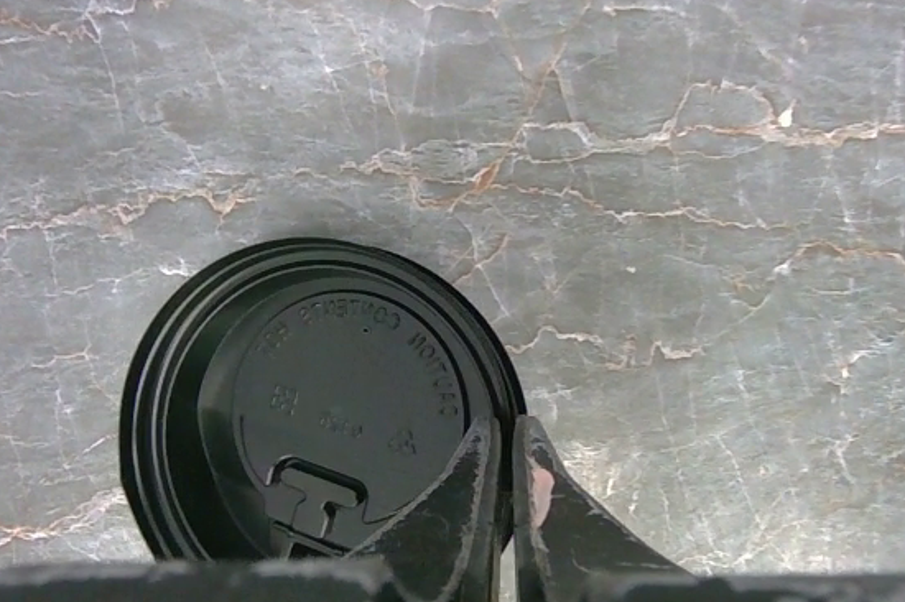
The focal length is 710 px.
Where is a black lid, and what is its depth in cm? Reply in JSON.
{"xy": [318, 372], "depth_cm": 18.0}
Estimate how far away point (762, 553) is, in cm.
22.2
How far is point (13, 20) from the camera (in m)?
0.17
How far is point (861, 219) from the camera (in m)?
0.22
